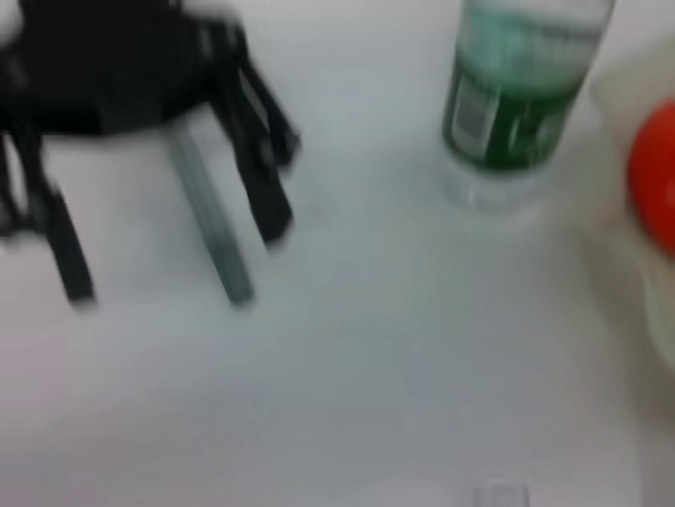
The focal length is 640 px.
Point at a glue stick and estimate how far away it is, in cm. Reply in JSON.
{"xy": [216, 238], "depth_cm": 32.2}
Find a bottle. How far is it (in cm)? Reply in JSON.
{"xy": [517, 95], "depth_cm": 27.2}
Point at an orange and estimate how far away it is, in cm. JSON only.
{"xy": [656, 174], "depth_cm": 30.0}
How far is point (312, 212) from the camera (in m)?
0.339
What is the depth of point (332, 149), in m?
0.361
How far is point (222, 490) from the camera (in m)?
0.268
